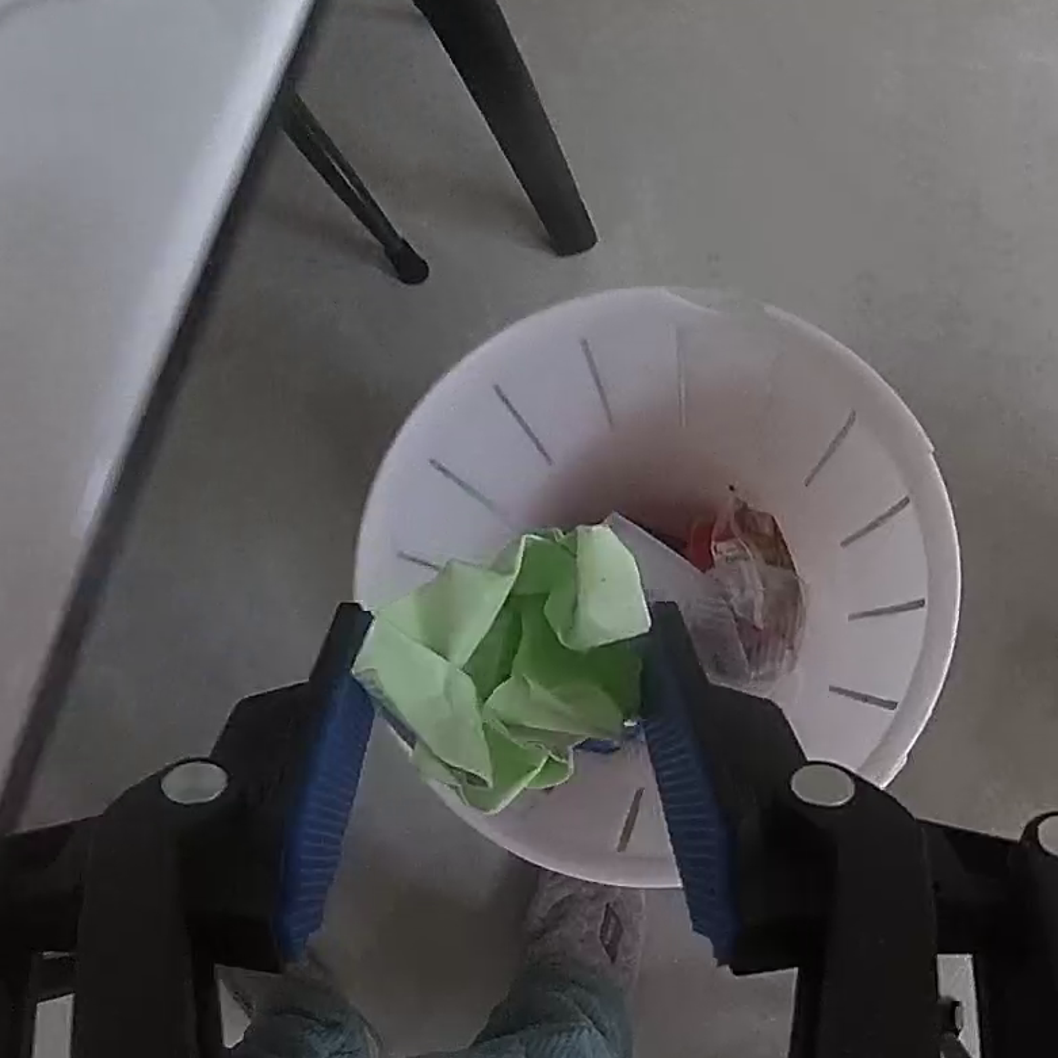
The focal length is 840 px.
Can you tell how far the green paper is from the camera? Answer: 11.3 cm
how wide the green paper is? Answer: 3.8 cm
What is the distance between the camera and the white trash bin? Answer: 44.4 cm
